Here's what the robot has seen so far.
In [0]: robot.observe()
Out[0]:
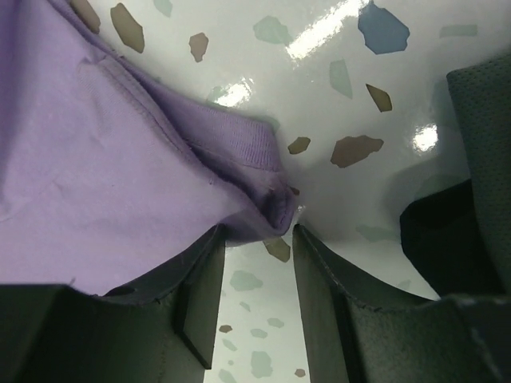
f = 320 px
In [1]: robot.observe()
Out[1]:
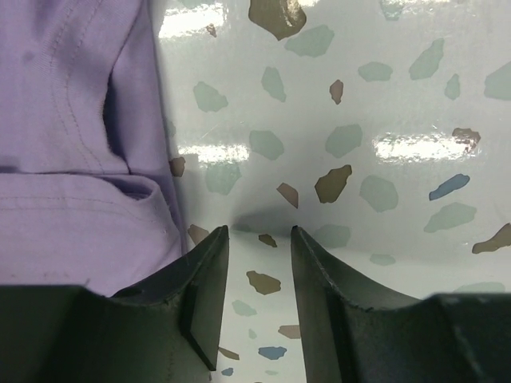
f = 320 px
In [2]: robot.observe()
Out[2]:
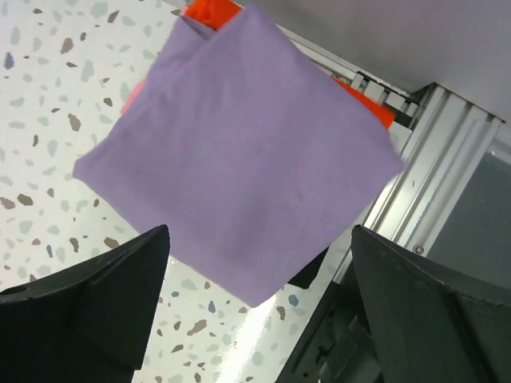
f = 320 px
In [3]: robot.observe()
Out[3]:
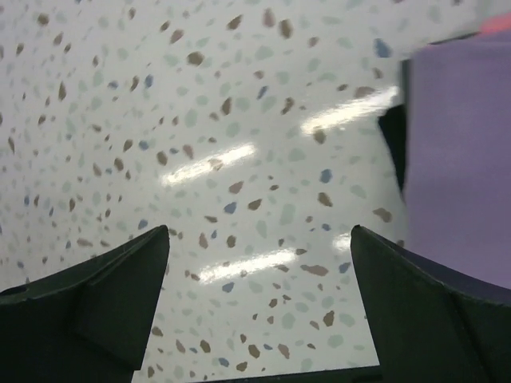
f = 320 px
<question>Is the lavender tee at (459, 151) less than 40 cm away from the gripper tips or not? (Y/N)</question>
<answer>Y</answer>
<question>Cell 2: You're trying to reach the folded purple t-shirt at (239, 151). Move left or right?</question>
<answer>To grasp the folded purple t-shirt at (239, 151), the jaws have to slide left.</answer>
